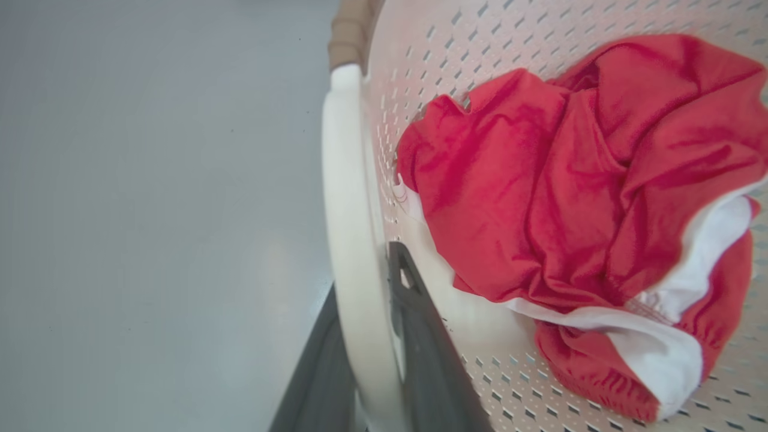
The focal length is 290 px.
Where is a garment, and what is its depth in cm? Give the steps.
Position in the image: (582, 179)
Edges: (549, 363), (601, 47)
Apparent size = √((601 - 549)² + (363 - 47)²) = 320 px
Real size ≈ 18.4 cm
Distance = focal length · real size / apparent size = 290 · 18.4 / 320 = 16.7 cm
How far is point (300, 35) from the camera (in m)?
0.44
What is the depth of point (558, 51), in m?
0.17
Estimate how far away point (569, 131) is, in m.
0.17
